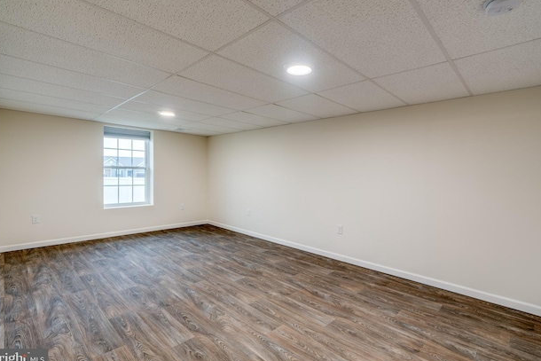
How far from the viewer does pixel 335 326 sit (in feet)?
7.51

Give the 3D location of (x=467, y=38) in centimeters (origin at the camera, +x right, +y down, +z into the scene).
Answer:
(126, -90, 168)

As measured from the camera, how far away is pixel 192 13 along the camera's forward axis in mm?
1477

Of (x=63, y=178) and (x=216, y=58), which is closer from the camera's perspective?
(x=216, y=58)

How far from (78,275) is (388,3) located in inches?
161

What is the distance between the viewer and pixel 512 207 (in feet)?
8.70

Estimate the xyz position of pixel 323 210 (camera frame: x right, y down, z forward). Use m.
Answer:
(0.84, 0.48, 4.22)

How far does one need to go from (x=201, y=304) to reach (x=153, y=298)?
0.54 metres

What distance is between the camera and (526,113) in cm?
258

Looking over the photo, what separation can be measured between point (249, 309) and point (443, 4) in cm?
269

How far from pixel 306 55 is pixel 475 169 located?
2.30 m

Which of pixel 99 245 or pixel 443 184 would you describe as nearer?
pixel 443 184

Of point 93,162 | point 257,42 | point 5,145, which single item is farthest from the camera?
point 93,162

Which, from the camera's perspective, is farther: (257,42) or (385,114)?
(385,114)

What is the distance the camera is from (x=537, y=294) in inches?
99.9

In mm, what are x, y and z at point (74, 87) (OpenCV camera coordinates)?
(-2068, -981, 2775)

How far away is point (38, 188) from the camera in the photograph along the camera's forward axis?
428 centimetres

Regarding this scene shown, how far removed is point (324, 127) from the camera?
4.20m

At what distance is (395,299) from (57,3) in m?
3.58

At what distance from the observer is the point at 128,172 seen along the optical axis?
5.41m

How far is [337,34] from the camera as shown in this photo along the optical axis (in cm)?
165

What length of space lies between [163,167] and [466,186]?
17.6ft

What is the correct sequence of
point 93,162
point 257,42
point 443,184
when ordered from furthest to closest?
point 93,162, point 443,184, point 257,42
